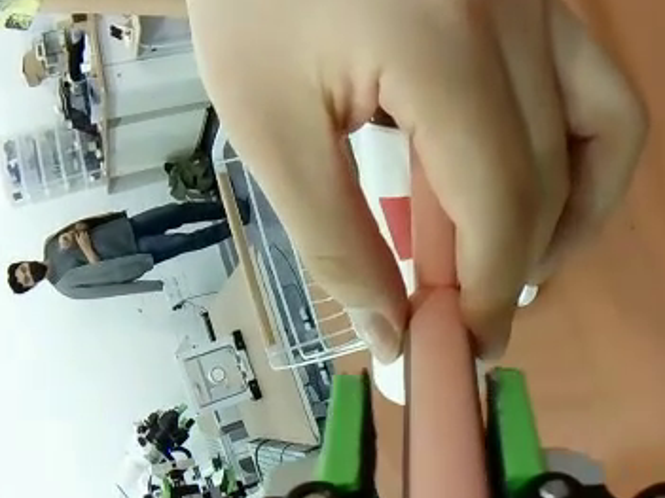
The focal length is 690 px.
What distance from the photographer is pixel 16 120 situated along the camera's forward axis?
5.092 m

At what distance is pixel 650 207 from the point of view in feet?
1.361

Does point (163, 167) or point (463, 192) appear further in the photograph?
point (163, 167)

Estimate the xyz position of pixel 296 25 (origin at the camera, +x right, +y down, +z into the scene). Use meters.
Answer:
(-0.010, -0.055, 0.164)

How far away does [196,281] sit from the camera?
217.84 inches

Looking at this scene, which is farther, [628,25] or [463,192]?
[628,25]

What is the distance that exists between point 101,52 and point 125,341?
215.4 cm

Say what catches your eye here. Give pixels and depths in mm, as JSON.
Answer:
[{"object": "pink handle", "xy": [451, 409], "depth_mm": 136}]

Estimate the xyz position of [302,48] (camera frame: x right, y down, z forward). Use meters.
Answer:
(-0.008, -0.049, 0.165)

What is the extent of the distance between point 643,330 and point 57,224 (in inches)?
205.71

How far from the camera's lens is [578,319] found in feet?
1.672

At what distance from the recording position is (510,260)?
171 millimetres

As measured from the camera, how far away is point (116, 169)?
5471 mm

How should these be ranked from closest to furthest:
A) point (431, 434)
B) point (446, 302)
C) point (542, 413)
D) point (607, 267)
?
point (431, 434), point (446, 302), point (607, 267), point (542, 413)

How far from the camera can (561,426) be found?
566 millimetres

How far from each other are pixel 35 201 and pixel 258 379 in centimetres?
346.1

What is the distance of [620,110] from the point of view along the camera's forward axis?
177mm

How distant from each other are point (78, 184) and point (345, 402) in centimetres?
552.9
